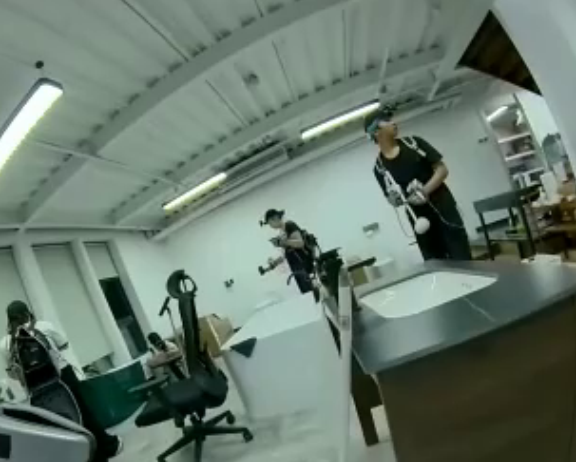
Find the real distance, not the image one, between the spot at pixel x=251, y=257 and the spot at pixel x=101, y=303. A rough figure will do.

261 cm

What's the additional depth of the spot at pixel x=341, y=223 compared with the spot at pixel x=267, y=69? A rough figure will do.

199 cm

What depth does the camera see the spot at pixel x=101, y=303 at? A rough figure will do.

345 cm

What is the Euclidean distance between the spot at pixel x=189, y=255 and the spot at pixel x=341, y=223? A rough figure will do.

277 cm

Depth comparison between the spot at pixel x=21, y=173 and the spot at pixel x=251, y=257: which is farther?

the spot at pixel x=251, y=257

